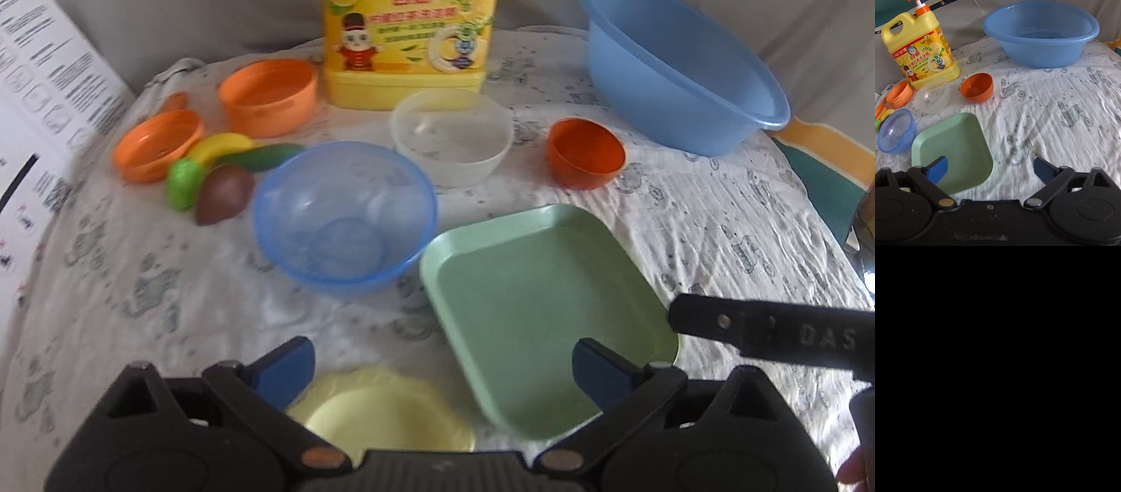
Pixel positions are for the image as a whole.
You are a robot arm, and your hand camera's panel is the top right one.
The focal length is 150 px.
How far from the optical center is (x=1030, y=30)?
0.392 m

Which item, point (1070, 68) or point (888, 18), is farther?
point (888, 18)

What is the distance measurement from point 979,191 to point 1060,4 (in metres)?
0.488

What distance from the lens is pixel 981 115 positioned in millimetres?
273

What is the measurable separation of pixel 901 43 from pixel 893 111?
0.196m

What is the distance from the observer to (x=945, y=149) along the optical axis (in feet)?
0.806

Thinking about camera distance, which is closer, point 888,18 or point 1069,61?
point 1069,61

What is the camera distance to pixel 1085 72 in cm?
26.9

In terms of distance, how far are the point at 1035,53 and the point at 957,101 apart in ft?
0.620

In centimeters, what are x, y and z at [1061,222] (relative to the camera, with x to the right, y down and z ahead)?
(2.4, 3.6, 4.2)

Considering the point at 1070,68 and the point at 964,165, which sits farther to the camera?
the point at 1070,68

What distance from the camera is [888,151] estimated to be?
22.3 centimetres

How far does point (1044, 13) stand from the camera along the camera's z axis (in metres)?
0.340

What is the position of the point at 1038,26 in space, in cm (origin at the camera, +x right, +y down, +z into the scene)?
(12.9, -29.6, 38.3)

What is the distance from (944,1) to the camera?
33.5cm

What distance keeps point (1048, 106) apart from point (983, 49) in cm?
26.6

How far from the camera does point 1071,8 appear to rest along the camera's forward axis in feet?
0.919
